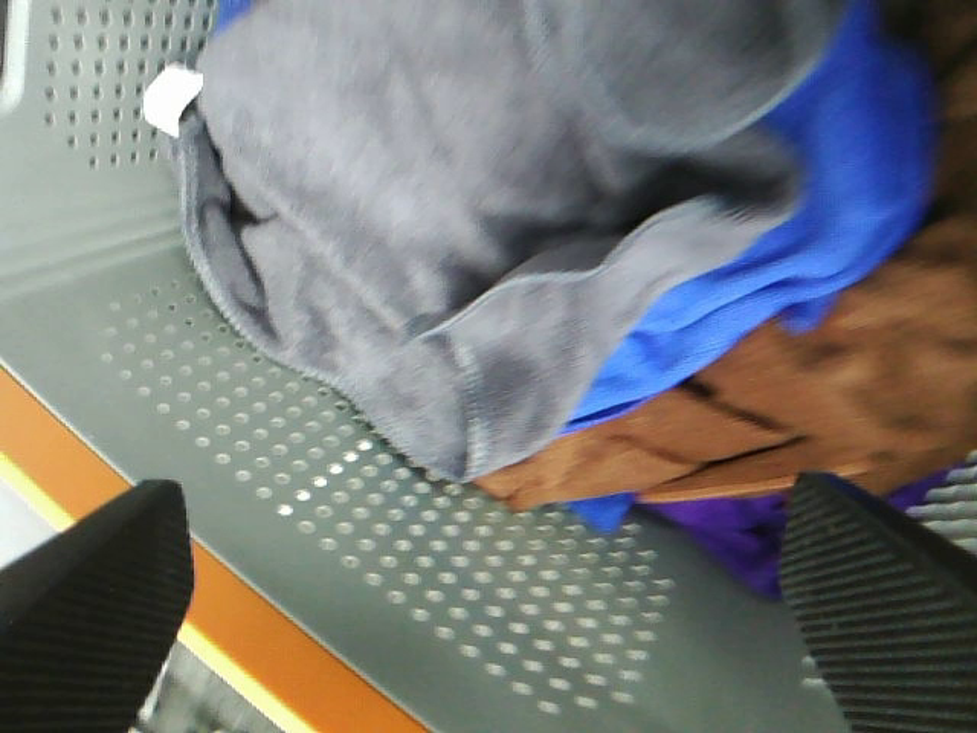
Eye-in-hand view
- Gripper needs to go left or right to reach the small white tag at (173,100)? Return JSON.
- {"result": "left"}
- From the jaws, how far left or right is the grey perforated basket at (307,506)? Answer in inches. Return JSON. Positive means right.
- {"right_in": -2.5}
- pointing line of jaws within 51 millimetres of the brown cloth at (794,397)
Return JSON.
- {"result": false}
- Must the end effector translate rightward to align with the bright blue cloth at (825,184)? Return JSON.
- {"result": true}
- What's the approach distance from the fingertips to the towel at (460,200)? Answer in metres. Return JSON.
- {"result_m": 0.160}
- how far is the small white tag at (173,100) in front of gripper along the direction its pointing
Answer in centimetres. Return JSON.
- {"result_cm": 21.6}
